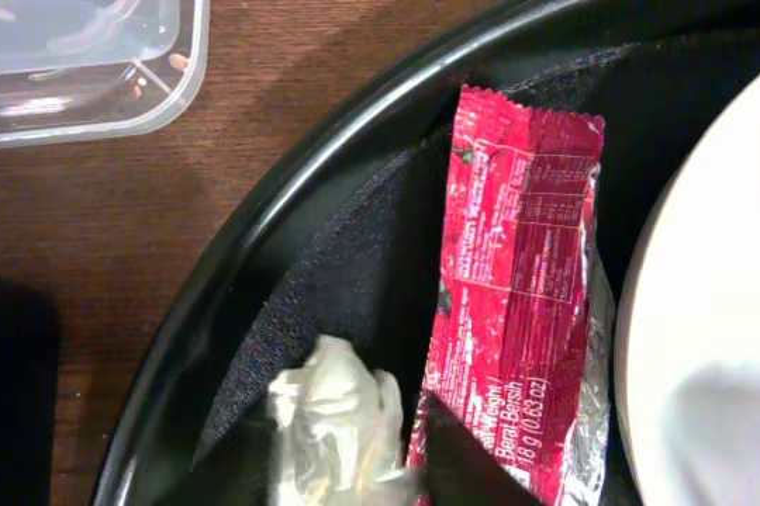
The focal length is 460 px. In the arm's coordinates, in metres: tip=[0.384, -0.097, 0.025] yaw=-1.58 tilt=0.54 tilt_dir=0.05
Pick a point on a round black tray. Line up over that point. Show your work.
Round black tray: at (203, 331)
Going straight down, the gripper lands at: (347, 415)
Offset right in the picture ≈ -0.038 m
Offset up in the picture ≈ 0.015 m
Picture right, in the arm's axes = (cos(yaw), sin(yaw)) = (cos(-1.58), sin(-1.58)) = (-0.009, -1.000)
Picture up, in the arm's axes = (-sin(yaw), cos(yaw)) = (1.000, -0.009)
Move = offset right · picture right + offset up · picture up = -0.038 · (-0.009, -1.000) + 0.015 · (1.000, -0.009) = (0.015, 0.038) m
Goal = tip + move = (0.384, -0.097) + (0.015, 0.038) = (0.399, -0.059) m
Distance to move = √(0.015² + 0.038²) = 0.041 m
Lined up before the move (within 0.02 m)? 0.041 ≥ 0.02, so no
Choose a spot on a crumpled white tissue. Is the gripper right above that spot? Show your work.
Crumpled white tissue: at (330, 409)
Going straight down, the gripper lands at: (347, 415)
Offset right in the picture ≈ -0.004 m
Offset up in the picture ≈ 0.000 m
Picture right, in the arm's axes = (cos(yaw), sin(yaw)) = (cos(-1.58), sin(-1.58)) = (-0.009, -1.000)
Picture up, in the arm's axes = (-sin(yaw), cos(yaw)) = (1.000, -0.009)
Move = offset right · picture right + offset up · picture up = -0.004 · (-0.009, -1.000) + 0.000 · (1.000, -0.009) = (0.000, 0.004) m
Goal = tip + move = (0.384, -0.097) + (0.000, 0.004) = (0.384, -0.093) m
Distance to move = √(0.000² + 0.004²) = 0.004 m
Lined up (within 0.02 m)? 0.004 < 0.02, so yes
